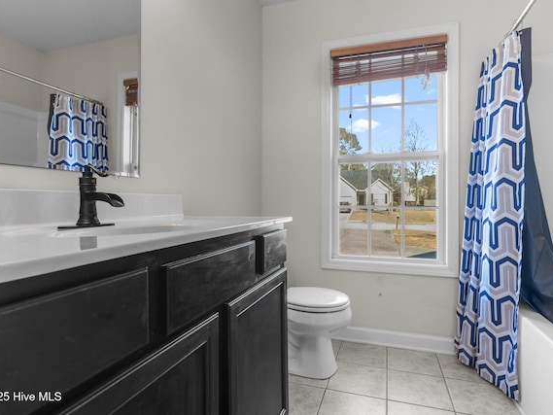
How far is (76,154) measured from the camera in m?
1.07

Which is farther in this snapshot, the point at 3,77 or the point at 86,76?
the point at 86,76

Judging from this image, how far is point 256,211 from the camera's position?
96.4 inches

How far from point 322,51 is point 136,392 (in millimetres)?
2421

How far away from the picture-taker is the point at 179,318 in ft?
2.23

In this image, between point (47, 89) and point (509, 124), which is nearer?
point (47, 89)

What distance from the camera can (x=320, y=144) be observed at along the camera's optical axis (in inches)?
94.3

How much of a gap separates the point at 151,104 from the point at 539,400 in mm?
2082

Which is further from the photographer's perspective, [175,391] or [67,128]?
[67,128]

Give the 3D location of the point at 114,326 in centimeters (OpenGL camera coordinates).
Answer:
(-26, -19, -52)

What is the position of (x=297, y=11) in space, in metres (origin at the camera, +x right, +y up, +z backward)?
(0.17, 1.50, -2.45)

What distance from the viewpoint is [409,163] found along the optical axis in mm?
2286

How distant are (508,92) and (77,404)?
2.11m

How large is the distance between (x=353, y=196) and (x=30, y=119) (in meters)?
1.97

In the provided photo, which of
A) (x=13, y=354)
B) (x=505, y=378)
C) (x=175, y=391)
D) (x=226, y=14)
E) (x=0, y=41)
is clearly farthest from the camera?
(x=226, y=14)

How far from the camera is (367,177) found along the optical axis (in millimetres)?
2385

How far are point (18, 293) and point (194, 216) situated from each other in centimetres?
126

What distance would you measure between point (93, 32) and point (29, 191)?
0.61m

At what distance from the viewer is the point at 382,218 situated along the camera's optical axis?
2.35 meters

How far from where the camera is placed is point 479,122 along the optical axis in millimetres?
1941

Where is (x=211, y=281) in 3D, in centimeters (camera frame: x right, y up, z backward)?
(-16, -18, -80)

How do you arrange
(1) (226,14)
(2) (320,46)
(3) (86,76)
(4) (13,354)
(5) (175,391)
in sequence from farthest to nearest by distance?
(2) (320,46)
(1) (226,14)
(3) (86,76)
(5) (175,391)
(4) (13,354)

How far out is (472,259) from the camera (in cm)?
190
